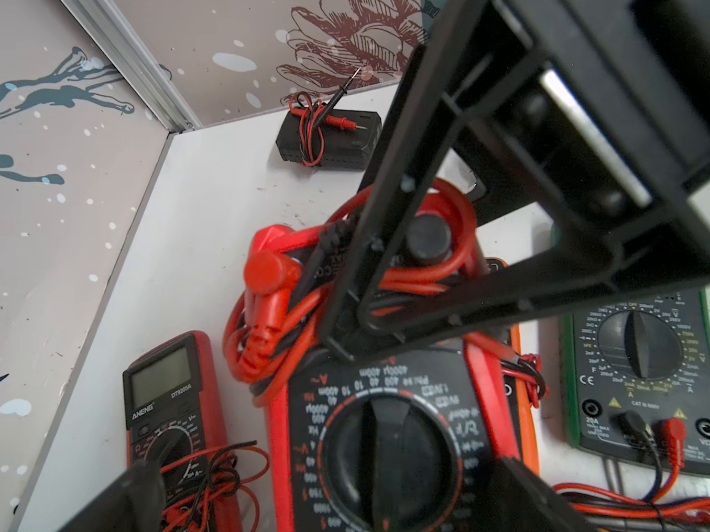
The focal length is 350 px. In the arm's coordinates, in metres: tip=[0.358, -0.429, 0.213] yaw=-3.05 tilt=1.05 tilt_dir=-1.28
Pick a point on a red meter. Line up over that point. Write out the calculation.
Red meter: pixel (175, 424)
Where the gripper would land: (336, 475)
Gap right in the picture: about -0.196 m
Gap up in the picture: about 0.049 m
Picture right, in the arm's axes = (cos(yaw), sin(yaw)) = (cos(-3.05), sin(-3.05)) = (-0.996, -0.091)
Picture up, in the arm's axes = (-sin(yaw), cos(yaw)) = (0.091, -0.996)
Move = gap right * picture right + gap up * picture up = -0.196 * (-0.996, -0.091) + 0.049 * (0.091, -0.996) = (0.200, -0.031) m
Goal = tip + move = (0.358, -0.429) + (0.200, -0.031) = (0.558, -0.460) m
Distance to move = sqrt(0.200^2 + (-0.031)^2) = 0.202 m
Lined up to begin with (within 0.02 m)? 0.202 >= 0.02, so no
